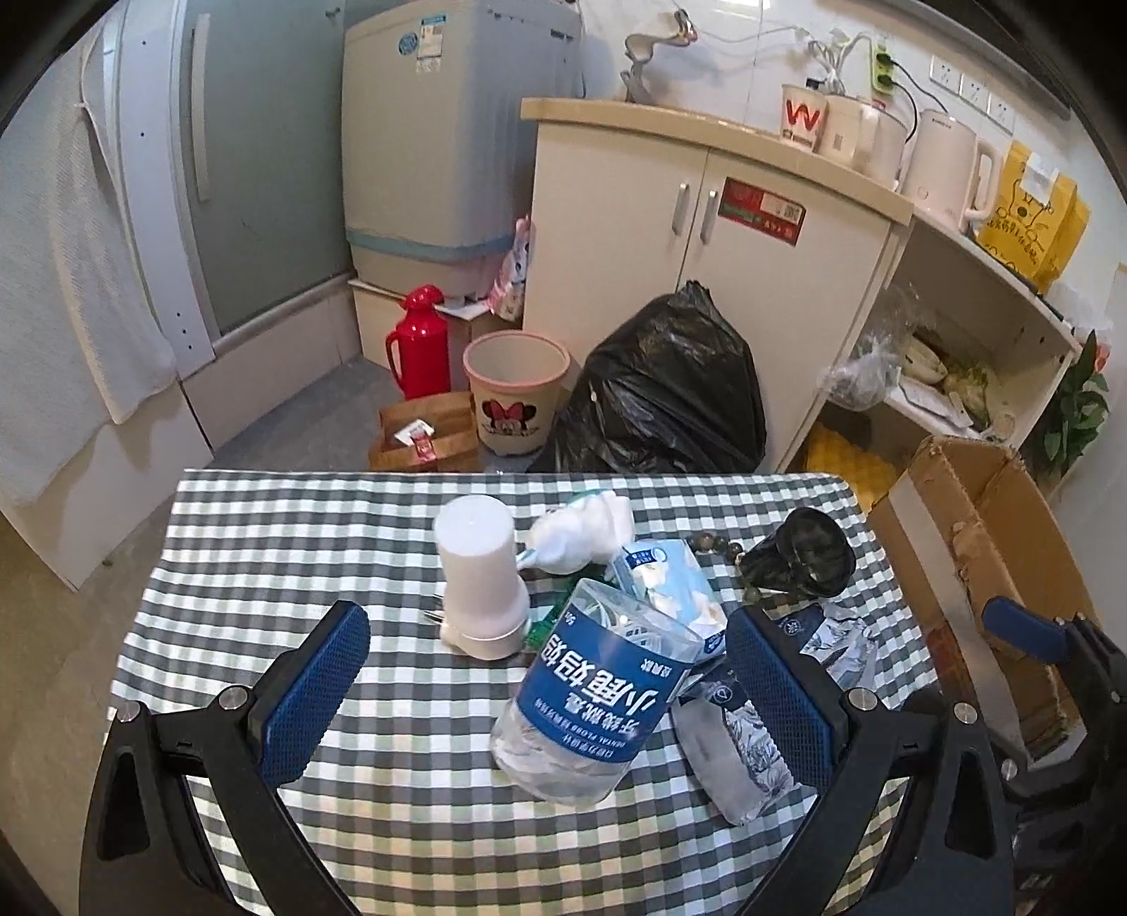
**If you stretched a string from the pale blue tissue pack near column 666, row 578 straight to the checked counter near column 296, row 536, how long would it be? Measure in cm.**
23.1

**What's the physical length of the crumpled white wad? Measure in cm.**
6.4

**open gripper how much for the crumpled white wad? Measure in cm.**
3.6

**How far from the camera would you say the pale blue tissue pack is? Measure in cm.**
22.2

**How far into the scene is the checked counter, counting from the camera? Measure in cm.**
25.2

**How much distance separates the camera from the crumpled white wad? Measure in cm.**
23.7

